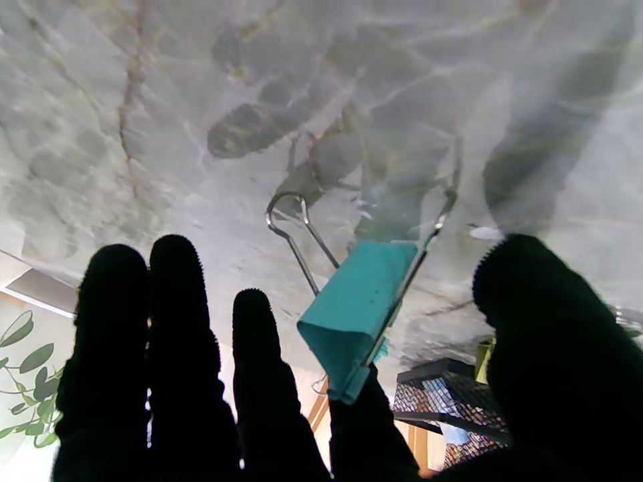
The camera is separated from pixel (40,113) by 11.7 centimeters.
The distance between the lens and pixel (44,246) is 30.3 centimeters.
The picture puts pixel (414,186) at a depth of 10.1 centimeters.
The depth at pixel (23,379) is 54.0 centimeters.
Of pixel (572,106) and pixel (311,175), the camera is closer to pixel (572,106).
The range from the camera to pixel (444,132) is 8.3 centimeters.
